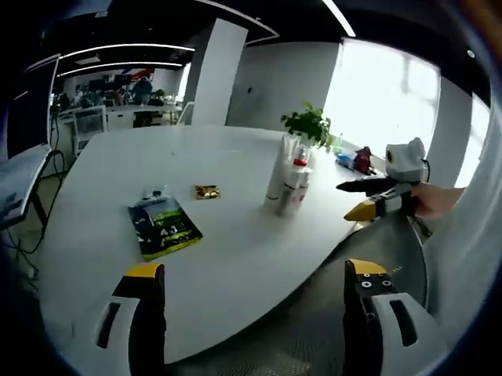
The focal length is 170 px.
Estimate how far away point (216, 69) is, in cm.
234.9
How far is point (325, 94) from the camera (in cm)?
222.5
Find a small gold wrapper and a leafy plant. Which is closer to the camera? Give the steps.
Small gold wrapper: pixel (205, 192), depth ≈ 41.2 cm
Leafy plant: pixel (311, 123), depth ≈ 102.9 cm
Depths: 41.2 < 102.9
Closer to the camera: small gold wrapper
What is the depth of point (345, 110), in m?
2.11
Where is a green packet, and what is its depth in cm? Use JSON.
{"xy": [165, 227], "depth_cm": 27.6}
